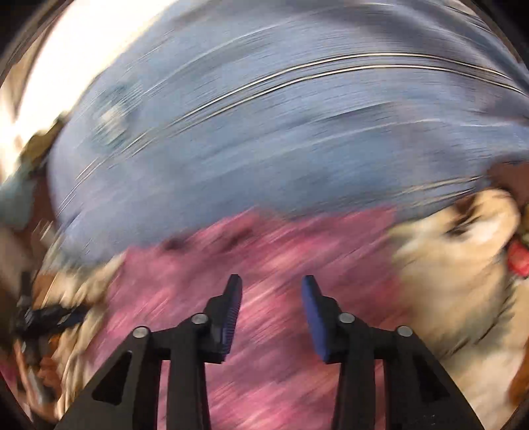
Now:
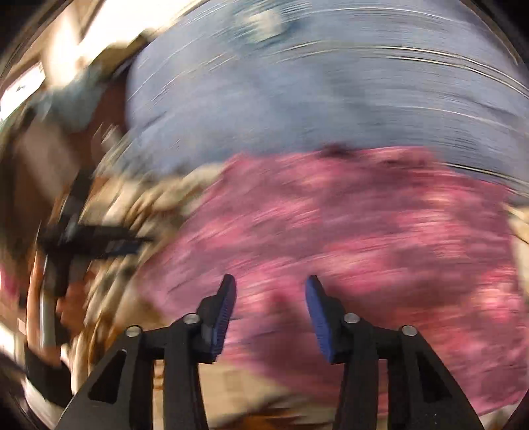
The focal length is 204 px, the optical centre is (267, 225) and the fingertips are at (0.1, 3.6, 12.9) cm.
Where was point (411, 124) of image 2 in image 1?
[238, 188]
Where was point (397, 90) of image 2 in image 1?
[218, 154]
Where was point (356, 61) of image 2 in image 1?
[178, 138]
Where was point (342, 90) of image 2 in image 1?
[172, 176]
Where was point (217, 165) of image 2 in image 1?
[121, 255]
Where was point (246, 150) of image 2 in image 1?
[134, 242]
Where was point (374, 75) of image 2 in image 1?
[195, 147]
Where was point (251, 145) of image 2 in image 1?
[135, 237]
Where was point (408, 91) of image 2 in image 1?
[230, 149]
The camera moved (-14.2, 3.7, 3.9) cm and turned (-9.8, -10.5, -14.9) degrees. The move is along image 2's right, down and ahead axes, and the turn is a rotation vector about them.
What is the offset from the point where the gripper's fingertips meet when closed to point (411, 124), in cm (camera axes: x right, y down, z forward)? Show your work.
Same point in image 1: (238, 188)
Lens distortion: too large to triangulate
Depth ≈ 17.2 cm
Right of the camera ≈ 16.9 cm
Down from the camera ≈ -11.8 cm
From the fingertips = (right, down, depth) - fingertips = (16.9, -11.8, 17.2) - (0.1, 3.6, 12.9) = (16.8, -15.4, 4.3) cm
Would closing now pinch that exact spot? no
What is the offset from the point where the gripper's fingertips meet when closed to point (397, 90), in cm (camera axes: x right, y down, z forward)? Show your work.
Same point in image 1: (218, 154)
Lens distortion: too large to triangulate
Depth ≈ 16.1 cm
Right of the camera ≈ 15.1 cm
Down from the camera ≈ -15.7 cm
From the fingertips = (right, down, depth) - fingertips = (15.1, -15.7, 16.1) - (0.1, 3.6, 12.9) = (15.0, -19.3, 3.2) cm
Would closing now pinch that exact spot? no
